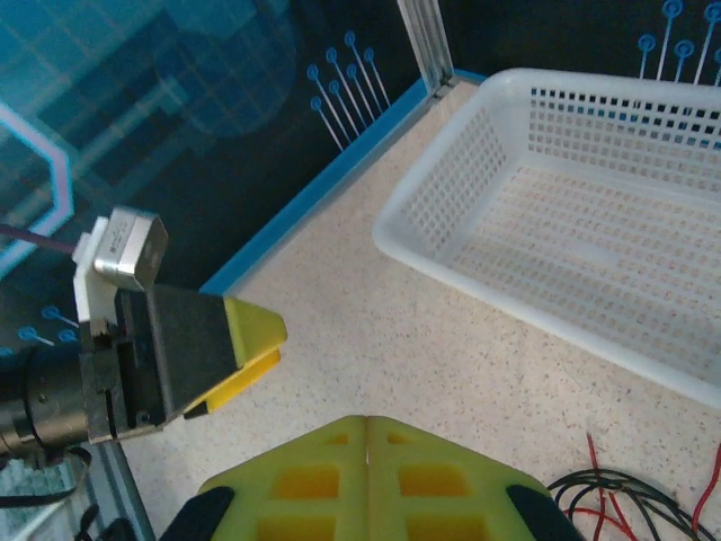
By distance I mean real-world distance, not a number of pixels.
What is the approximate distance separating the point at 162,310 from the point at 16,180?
39.7 cm

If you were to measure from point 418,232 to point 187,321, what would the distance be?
315mm

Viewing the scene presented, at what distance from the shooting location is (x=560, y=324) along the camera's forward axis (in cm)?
32.1

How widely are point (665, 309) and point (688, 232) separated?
0.284 feet

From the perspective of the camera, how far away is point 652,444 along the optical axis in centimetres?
34.9

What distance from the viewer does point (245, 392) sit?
1.725ft

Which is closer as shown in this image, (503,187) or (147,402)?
(147,402)

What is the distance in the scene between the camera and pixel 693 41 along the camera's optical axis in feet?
1.401

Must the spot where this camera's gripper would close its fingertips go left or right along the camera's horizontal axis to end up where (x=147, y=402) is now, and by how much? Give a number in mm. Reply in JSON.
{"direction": "left", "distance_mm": 96}

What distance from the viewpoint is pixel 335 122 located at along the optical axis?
67.3 centimetres

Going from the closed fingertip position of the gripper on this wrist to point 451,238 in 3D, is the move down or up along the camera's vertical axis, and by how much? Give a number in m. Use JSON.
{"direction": "up", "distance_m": 0.077}

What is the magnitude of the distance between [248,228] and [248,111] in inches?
6.84

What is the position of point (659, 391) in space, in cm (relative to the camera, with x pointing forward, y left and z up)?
(36.6, -24.9, -9.8)

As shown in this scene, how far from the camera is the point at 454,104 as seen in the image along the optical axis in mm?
654

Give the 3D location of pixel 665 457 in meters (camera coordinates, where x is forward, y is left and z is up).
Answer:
(0.343, -0.238, -0.143)

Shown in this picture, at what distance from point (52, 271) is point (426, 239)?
1.462 ft

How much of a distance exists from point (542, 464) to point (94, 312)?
1.165 feet

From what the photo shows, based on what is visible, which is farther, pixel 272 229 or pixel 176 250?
pixel 272 229

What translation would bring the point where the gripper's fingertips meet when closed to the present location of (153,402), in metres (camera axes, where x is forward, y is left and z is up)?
(0.100, 0.093, -0.022)

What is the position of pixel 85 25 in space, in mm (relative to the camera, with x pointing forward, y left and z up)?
(432, 274, 247)

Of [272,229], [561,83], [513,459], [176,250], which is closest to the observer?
[513,459]

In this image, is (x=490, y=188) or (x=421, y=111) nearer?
(x=490, y=188)

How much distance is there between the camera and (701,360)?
1.189 ft

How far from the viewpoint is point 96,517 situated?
504 mm

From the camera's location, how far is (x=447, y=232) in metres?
0.504

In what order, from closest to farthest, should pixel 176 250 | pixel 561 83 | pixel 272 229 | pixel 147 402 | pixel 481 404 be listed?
pixel 147 402 → pixel 481 404 → pixel 561 83 → pixel 176 250 → pixel 272 229

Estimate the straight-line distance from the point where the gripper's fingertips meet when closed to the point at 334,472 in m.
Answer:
0.024
